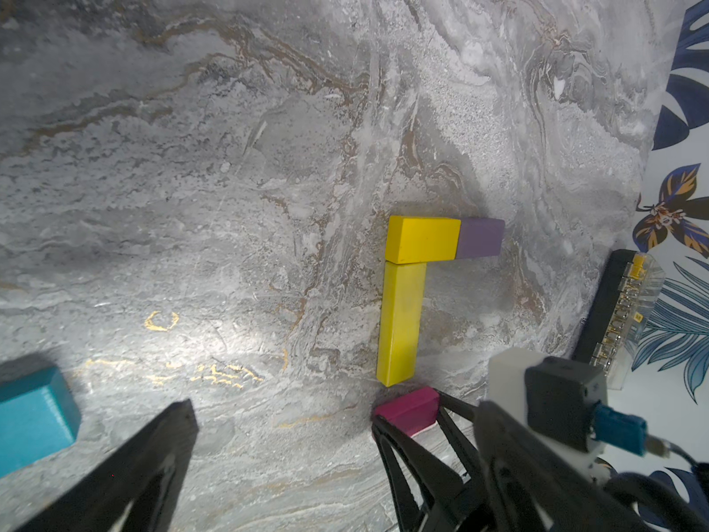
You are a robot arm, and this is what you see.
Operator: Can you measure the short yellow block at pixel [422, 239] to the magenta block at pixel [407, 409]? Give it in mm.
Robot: 131 mm.
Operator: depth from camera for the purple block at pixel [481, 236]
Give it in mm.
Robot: 250 mm.
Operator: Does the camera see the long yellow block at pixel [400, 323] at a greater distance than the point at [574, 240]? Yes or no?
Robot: No.
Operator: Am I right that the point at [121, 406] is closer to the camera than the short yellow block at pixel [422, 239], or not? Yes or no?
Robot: Yes.
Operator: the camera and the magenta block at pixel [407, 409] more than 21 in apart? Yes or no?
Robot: No.
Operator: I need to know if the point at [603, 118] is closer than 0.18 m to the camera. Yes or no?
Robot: No.
